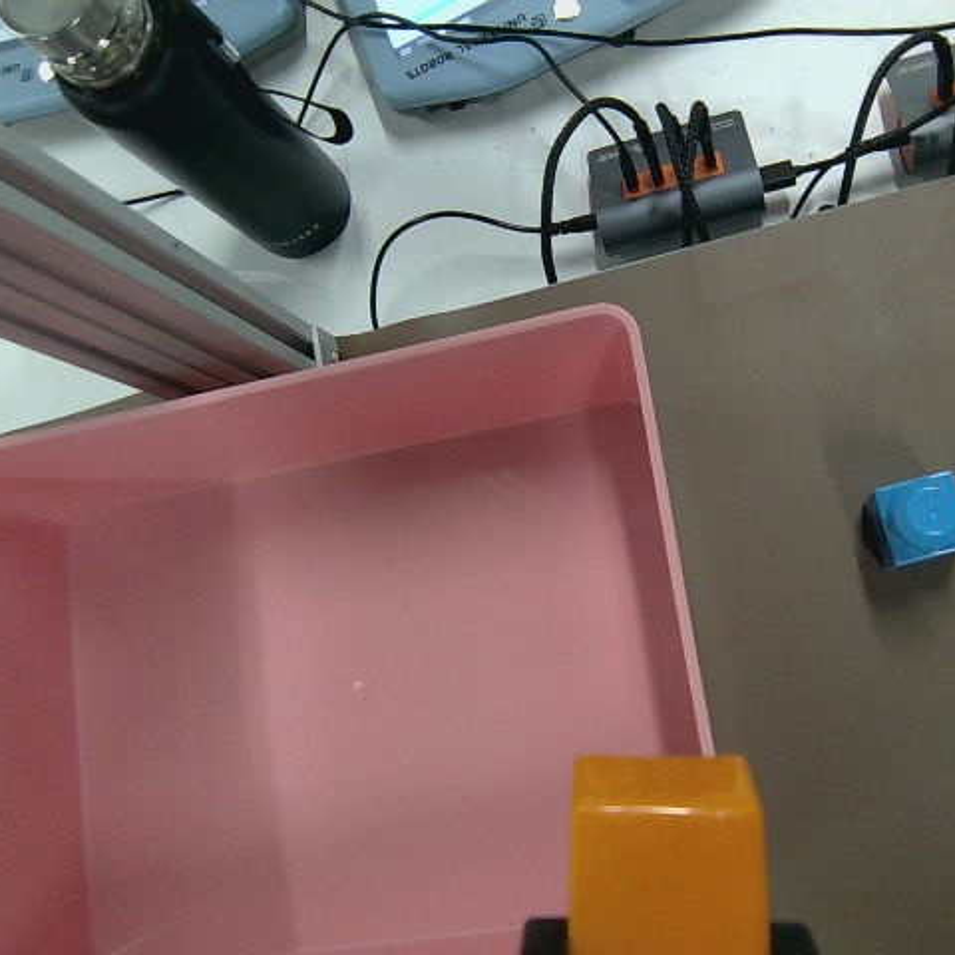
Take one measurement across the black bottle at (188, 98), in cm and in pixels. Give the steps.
Actual size ~ 7.1 cm
Edges: (129, 152), (238, 55)
Size in pixels = sqrt((238 - 129)**2 + (152 - 55)**2) = 146 px
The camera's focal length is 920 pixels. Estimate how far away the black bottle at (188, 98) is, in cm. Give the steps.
Depth = focal length * actual size / size in pixels = 920 * 7.1 / 146 = 44.7 cm
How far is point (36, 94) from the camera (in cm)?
61.9
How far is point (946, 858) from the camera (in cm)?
37.0
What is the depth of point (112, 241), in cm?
30.2
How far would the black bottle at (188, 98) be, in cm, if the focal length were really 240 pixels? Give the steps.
Depth = focal length * actual size / size in pixels = 240 * 7.1 / 146 = 11.7 cm
